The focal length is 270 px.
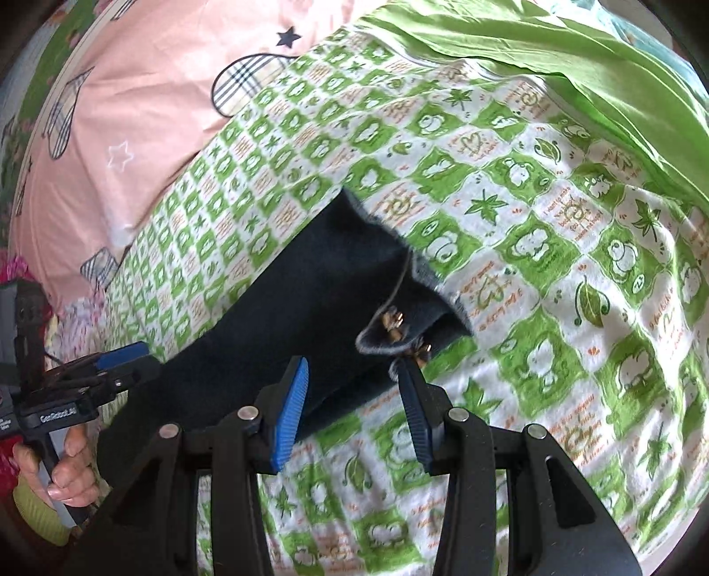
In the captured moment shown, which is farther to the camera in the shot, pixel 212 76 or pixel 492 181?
pixel 212 76

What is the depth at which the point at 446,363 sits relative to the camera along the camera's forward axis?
0.444ft

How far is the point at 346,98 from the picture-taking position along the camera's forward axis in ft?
0.893

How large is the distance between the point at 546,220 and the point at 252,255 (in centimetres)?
27.1

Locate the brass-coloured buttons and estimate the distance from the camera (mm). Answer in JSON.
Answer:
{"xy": [392, 321], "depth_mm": 129}

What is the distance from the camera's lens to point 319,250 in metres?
0.165

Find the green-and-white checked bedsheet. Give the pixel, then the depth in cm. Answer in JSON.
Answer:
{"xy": [554, 275], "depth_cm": 11.6}

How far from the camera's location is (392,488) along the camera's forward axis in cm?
12.2

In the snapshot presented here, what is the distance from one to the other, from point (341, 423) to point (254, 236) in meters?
0.223

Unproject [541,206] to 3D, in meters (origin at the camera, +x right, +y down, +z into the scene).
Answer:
(0.119, -0.053, 0.135)

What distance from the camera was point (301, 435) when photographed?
0.533ft

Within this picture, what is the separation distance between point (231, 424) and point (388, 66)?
0.396 m

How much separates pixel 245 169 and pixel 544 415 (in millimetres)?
416

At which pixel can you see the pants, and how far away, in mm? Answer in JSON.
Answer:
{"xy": [319, 301], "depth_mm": 166}

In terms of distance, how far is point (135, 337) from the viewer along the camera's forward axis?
0.355 metres

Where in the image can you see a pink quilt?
[133,111]

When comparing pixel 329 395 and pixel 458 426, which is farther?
pixel 329 395

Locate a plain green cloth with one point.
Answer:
(576,58)

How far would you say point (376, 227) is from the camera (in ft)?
0.498

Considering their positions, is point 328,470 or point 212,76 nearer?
point 328,470

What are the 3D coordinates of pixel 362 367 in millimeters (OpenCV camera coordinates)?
(5, 41, 140)

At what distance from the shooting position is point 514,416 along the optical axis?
10.5cm
